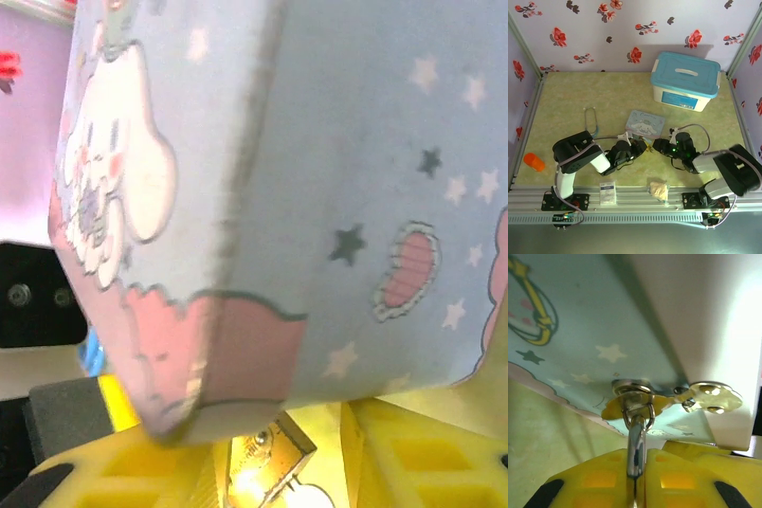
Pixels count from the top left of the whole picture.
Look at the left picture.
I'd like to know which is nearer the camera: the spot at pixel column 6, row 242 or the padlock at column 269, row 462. padlock at column 269, row 462
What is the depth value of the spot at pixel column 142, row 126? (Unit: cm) 8.1
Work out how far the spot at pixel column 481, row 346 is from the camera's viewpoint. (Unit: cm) 9.0
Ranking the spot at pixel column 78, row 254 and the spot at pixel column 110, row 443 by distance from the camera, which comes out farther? spot at pixel column 78, row 254
